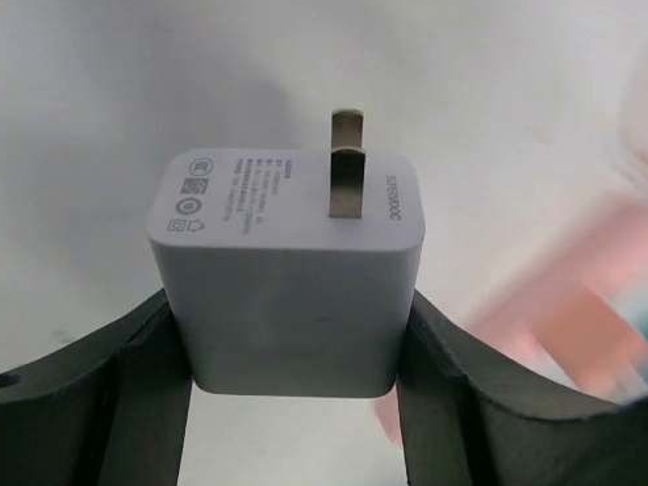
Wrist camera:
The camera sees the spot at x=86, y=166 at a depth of one hundred sixty-one millimetres.
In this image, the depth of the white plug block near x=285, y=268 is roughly ninety-six millimetres.
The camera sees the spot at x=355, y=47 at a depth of one hundred seventy millimetres.
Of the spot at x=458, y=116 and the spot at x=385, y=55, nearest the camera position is the spot at x=385, y=55.
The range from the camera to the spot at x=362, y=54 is one hundred seventy-two millimetres.
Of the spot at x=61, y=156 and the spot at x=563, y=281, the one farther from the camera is the spot at x=563, y=281.
